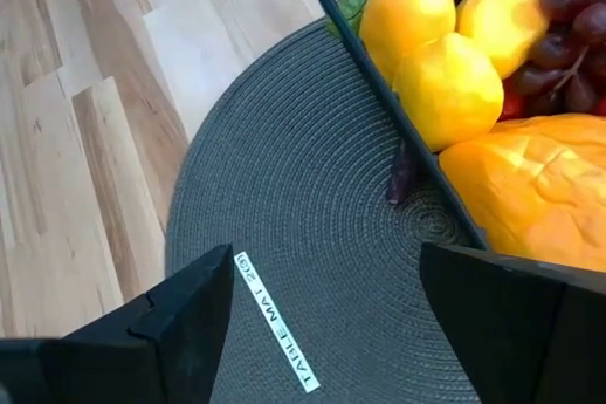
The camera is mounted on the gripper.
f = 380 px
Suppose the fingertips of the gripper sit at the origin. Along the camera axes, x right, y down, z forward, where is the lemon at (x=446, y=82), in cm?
6.0, -7.0, 6.6

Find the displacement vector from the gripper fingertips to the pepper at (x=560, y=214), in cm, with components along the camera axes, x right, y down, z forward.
9.2, -1.1, 3.4

